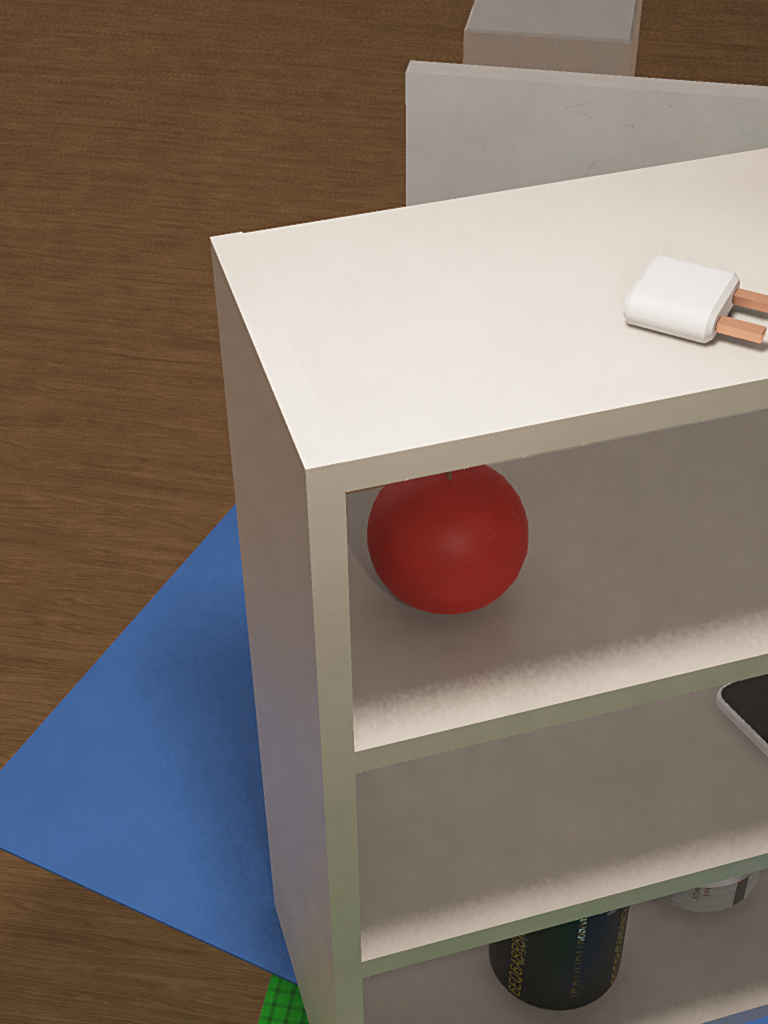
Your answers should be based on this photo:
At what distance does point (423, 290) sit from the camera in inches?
25.41

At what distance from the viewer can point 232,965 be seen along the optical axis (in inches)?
66.75

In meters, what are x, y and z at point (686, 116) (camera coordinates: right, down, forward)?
(0.222, -0.290, 1.131)

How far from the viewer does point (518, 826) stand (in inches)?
32.98

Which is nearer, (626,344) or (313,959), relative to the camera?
(626,344)

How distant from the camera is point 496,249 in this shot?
66.9 cm

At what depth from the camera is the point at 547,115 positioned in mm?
1151

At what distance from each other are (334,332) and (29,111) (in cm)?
280.8

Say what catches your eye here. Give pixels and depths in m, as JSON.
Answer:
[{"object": "charger", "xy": [692, 301], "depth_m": 0.610}]

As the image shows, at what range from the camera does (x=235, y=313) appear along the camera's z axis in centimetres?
64.9

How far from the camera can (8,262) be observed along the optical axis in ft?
9.13

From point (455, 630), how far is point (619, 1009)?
13.47 inches

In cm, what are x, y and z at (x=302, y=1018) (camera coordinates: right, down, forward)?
(-5.0, 31.2, 95.1)

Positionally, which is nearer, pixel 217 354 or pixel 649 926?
pixel 649 926

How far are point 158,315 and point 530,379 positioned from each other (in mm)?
2121

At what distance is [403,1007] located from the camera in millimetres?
937

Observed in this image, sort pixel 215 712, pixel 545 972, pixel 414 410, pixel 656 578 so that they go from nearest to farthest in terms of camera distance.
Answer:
1. pixel 414 410
2. pixel 656 578
3. pixel 545 972
4. pixel 215 712

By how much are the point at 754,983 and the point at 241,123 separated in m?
2.54
